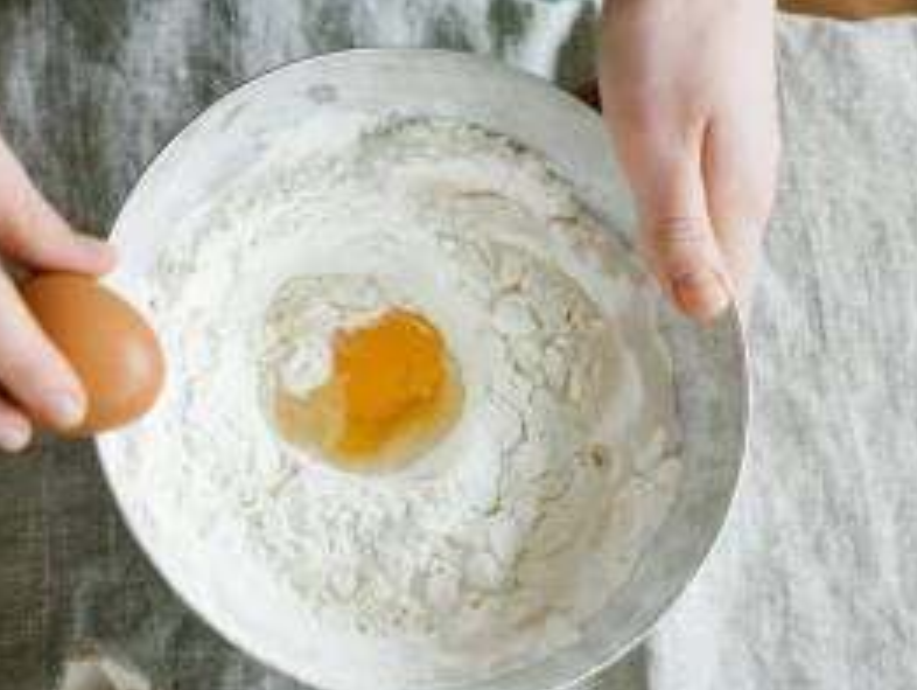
Question: Tell me the distance between the camera and the white ceramic bowl seen at (596,190).
Answer: 85.1 cm.

Question: Could a parallel gripper set to 8 cm close around the white ceramic bowl seen at (596,190)? Yes or no?
Answer: No.

